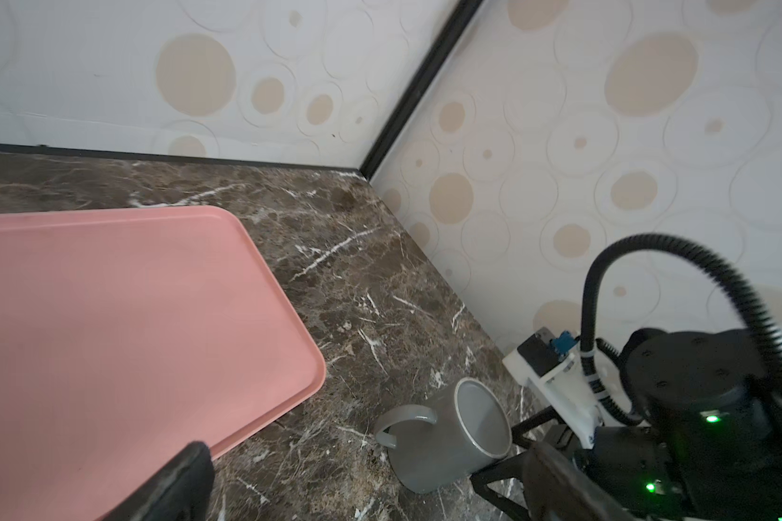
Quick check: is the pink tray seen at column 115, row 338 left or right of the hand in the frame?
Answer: Left.
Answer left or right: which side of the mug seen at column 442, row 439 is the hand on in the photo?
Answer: Left.
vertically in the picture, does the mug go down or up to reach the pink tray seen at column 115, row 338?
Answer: Up.
